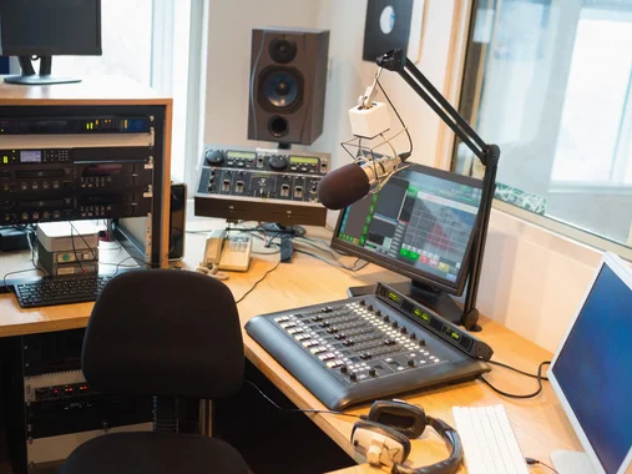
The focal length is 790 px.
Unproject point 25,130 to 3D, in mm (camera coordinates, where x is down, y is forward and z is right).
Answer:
(-278, 2062, -758)

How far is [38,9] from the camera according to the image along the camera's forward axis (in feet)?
7.14

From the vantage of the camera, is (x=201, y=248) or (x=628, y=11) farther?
(x=201, y=248)

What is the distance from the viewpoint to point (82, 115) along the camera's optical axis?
7.00 ft

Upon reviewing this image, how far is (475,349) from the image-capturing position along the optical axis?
1851 mm

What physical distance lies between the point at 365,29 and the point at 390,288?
1065 millimetres

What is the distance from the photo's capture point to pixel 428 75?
96.7 inches

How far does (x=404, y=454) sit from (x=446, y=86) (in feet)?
4.12

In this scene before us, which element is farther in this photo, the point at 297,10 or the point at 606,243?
the point at 297,10

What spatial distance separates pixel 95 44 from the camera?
2.29 meters

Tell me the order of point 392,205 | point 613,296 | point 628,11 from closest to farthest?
1. point 613,296
2. point 628,11
3. point 392,205

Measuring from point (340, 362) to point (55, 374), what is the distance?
87 cm

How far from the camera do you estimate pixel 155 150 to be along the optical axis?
2.26 meters

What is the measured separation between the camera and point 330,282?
2.38m

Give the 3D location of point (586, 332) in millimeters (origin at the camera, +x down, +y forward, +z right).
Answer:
(193, 1618, 549)

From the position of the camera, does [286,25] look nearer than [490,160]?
No

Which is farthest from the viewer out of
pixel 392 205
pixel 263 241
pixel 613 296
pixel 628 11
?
pixel 263 241

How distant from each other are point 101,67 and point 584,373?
220 cm

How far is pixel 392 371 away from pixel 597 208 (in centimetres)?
67

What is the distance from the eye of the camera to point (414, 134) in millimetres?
2528

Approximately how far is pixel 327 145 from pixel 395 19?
59 centimetres

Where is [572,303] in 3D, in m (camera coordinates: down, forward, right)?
(0.17, 2.01, 0.65)

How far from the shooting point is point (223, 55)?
2.92 metres
